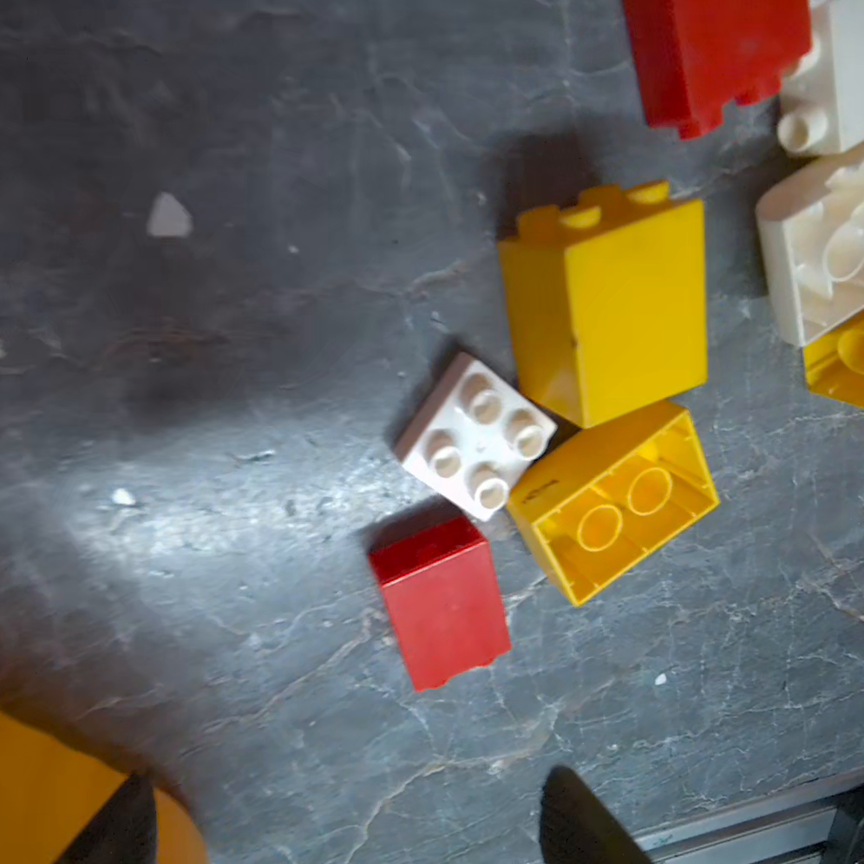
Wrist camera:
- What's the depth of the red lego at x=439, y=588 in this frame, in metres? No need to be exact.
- That's 0.16 m.
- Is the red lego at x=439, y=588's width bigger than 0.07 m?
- Nope.
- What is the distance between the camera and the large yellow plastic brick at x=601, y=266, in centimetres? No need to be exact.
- Its depth is about 12 cm.
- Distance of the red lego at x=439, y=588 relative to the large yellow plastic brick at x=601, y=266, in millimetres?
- About 84 mm apart.
